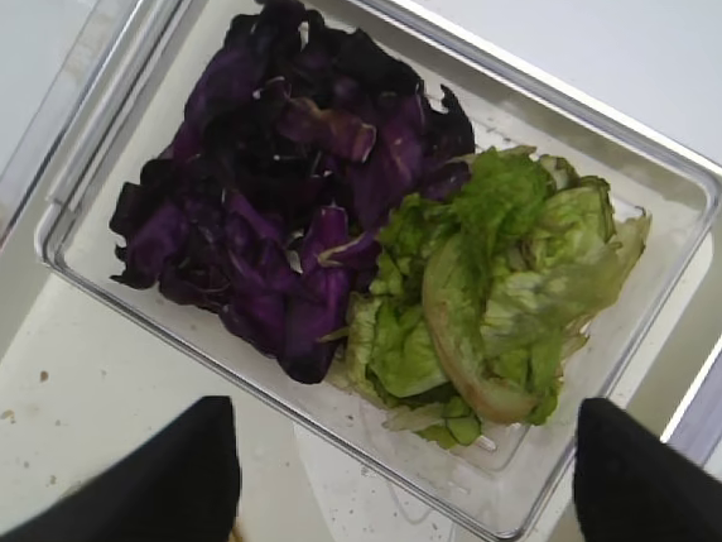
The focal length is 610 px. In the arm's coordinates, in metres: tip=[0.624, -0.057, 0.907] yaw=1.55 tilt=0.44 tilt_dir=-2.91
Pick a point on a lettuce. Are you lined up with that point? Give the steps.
Lettuce: pixel (505, 282)
Spot straight below the gripper: (436, 384)
Gap right in the picture ≈ 0.023 m
Gap up in the picture ≈ 0.035 m
Picture right, in the arm's axes = (cos(yaw), sin(yaw)) = (cos(1.55), sin(1.55)) = (0.021, 1.000)
Picture up, in the arm's axes = (-sin(yaw), cos(yaw)) = (-1.000, 0.021)
Move = gap right × picture right + gap up × picture up = 0.023 × (0.021, 1.000) + 0.035 × (-1.000, 0.021) = (-0.035, 0.024) m
Goal = tip + move = (0.624, -0.057) + (-0.035, 0.024) = (0.589, -0.033) m
Distance to move = √((-0.035)² + 0.024²) = 0.042 m
Lined up (within 0.02 m)? 0.042 ≥ 0.02, so no
